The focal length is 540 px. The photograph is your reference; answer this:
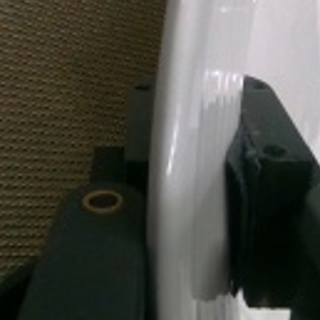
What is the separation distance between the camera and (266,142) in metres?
0.083

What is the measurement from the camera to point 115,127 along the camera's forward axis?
159 mm

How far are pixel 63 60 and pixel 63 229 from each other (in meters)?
0.096

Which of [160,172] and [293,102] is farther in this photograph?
[293,102]

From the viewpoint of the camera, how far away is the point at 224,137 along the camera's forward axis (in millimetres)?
82

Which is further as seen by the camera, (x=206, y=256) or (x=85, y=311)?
(x=206, y=256)

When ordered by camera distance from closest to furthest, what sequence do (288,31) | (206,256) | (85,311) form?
1. (85,311)
2. (206,256)
3. (288,31)

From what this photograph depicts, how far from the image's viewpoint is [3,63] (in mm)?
145

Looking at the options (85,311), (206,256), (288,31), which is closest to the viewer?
(85,311)

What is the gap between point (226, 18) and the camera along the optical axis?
77mm

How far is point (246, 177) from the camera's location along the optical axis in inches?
3.24

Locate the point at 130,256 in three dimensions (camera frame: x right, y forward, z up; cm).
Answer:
(-0.4, 6.6, -1.1)

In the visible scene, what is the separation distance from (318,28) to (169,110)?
116mm

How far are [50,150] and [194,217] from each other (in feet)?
0.257

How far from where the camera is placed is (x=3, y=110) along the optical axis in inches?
5.57

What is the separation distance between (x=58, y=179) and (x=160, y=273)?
0.257 ft

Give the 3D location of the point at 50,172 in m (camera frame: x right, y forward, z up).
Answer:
(-0.029, 0.144, -0.003)

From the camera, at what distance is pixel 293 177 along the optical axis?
0.262 ft

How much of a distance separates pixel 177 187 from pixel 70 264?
0.018 m

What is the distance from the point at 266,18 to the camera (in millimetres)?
155

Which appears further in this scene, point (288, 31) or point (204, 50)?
point (288, 31)

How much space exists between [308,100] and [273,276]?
98 millimetres

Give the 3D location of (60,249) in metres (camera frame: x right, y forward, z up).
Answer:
(-0.012, 0.066, -0.011)
